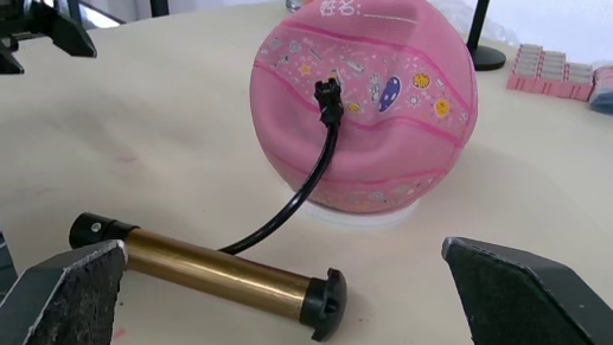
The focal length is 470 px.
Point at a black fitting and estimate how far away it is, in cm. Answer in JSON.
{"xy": [324, 307], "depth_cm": 27.1}
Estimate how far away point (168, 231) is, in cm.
37.1
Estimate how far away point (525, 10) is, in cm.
69.6
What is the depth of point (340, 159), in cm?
31.4
